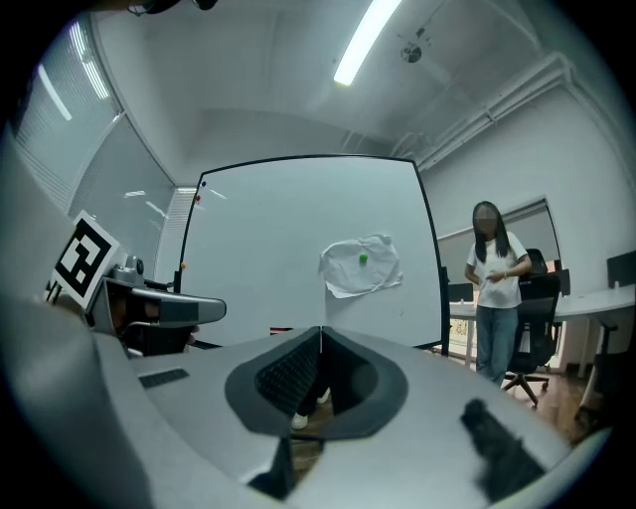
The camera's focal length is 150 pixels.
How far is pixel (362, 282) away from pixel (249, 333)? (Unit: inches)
About 18.9 in.
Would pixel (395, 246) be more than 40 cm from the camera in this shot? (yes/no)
Yes
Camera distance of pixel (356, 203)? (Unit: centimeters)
The camera is 61.2 cm from pixel (356, 203).
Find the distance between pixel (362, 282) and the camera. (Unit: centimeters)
Its depth is about 54.0 cm.
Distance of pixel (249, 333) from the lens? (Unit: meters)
Around 0.518 m.
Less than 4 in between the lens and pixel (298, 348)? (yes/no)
Yes
